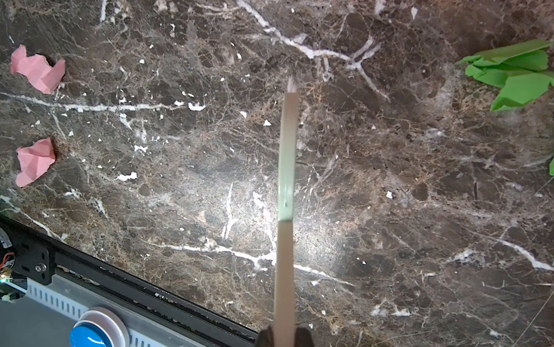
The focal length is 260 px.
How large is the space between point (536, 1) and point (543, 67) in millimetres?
57

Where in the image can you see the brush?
(286, 155)

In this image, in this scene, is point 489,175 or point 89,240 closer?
point 489,175

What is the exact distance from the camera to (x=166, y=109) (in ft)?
1.04

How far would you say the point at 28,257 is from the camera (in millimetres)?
410

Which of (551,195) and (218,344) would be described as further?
(218,344)

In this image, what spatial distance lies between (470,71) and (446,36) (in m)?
0.04

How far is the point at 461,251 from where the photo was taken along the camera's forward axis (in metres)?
0.26

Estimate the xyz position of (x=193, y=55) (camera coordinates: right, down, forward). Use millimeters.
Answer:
(-92, -119, 297)

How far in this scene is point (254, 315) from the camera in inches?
13.34

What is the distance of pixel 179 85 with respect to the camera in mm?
307

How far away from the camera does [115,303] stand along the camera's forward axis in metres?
0.39

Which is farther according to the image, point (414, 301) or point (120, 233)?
point (120, 233)

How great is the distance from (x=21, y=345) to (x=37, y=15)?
53.4cm

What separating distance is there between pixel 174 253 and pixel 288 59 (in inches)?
10.70

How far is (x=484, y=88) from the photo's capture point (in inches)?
9.33

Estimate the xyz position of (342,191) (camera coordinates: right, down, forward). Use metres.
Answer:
(0.071, 0.019, 0.283)

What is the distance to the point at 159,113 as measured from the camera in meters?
0.32
